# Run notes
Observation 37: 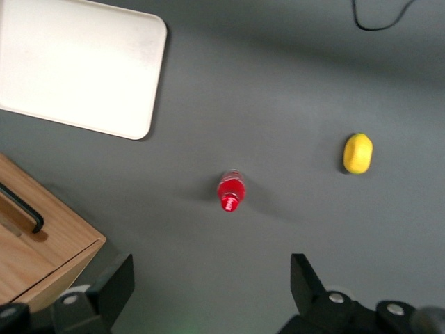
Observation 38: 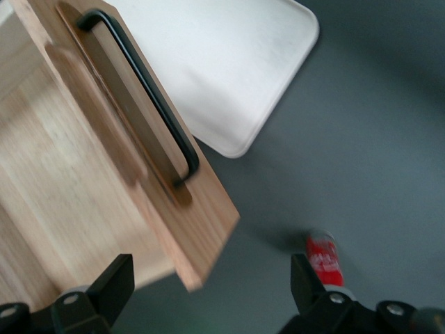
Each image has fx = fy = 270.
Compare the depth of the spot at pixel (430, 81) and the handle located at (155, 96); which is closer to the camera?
handle located at (155, 96)
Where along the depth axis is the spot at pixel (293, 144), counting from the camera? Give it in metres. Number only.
0.463
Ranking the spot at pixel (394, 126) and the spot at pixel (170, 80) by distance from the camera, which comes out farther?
spot at pixel (170, 80)
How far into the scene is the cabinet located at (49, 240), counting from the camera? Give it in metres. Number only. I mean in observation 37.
0.527
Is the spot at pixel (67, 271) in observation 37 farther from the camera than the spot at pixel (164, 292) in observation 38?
nope
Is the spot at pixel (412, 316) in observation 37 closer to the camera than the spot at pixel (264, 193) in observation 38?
yep
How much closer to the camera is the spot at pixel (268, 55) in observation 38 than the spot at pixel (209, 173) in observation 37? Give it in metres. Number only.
0.178
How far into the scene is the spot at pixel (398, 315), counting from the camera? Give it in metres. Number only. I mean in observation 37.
0.085
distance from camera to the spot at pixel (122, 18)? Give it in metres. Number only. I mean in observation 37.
0.574
